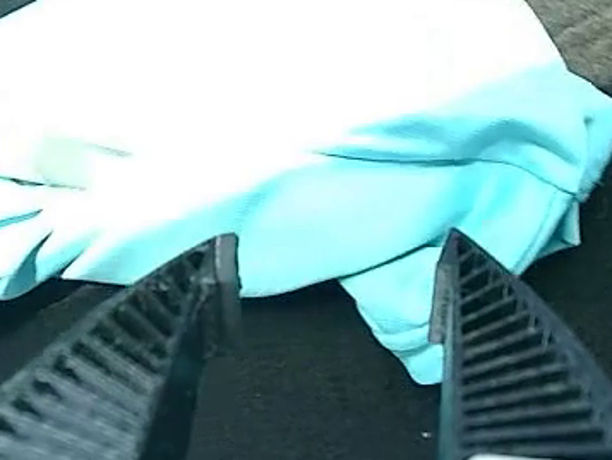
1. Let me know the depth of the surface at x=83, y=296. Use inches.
~12.2 in
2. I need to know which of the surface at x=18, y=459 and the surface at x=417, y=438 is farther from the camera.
the surface at x=417, y=438
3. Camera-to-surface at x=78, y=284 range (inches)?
~12.1 in
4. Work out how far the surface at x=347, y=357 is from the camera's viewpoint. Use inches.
~12.1 in
